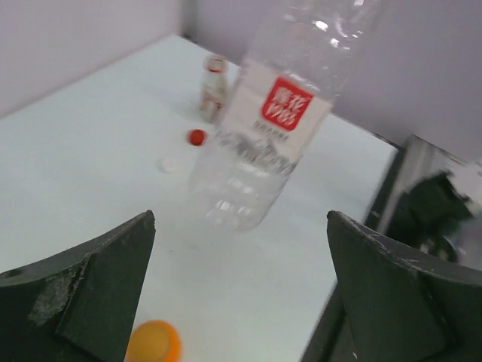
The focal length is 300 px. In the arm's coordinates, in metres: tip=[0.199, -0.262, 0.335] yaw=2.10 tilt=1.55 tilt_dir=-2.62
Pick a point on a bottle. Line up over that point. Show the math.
Bottle: pixel (297, 65)
Going straight down, the gripper lands at: (208, 343)
Offset right in the picture: about 0.025 m
Offset up in the picture: about 0.072 m
Picture right, in the arm's axes = (cos(yaw), sin(yaw)) = (cos(2.10), sin(2.10)) = (-0.505, 0.863)
Picture up, in the arm's axes = (-sin(yaw), cos(yaw)) = (-0.863, -0.505)
Move = offset right * picture right + offset up * picture up = 0.025 * (-0.505, 0.863) + 0.072 * (-0.863, -0.505) = (-0.075, -0.015) m
Target = tip + move = (0.199, -0.262) + (-0.075, -0.015) = (0.124, -0.277) m
Distance to move = sqrt((-0.075)^2 + (-0.015)^2) = 0.076 m
Lined up already (within 0.02 m)? 0.076 >= 0.02, so no
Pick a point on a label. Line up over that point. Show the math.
Label: pixel (272, 116)
Going straight down, the gripper lands at: (208, 343)
Offset right in the picture: about 0.015 m
Offset up in the picture: about 0.058 m
Picture right, in the arm's axes = (cos(yaw), sin(yaw)) = (cos(2.10), sin(2.10)) = (-0.505, 0.863)
Picture up, in the arm's axes = (-sin(yaw), cos(yaw)) = (-0.863, -0.505)
Move = offset right * picture right + offset up * picture up = 0.015 * (-0.505, 0.863) + 0.058 * (-0.863, -0.505) = (-0.058, -0.016) m
Target = tip + move = (0.199, -0.262) + (-0.058, -0.016) = (0.141, -0.278) m
Distance to move = sqrt((-0.058)^2 + (-0.016)^2) = 0.060 m
Lined up already (within 0.02 m)? 0.060 >= 0.02, so no
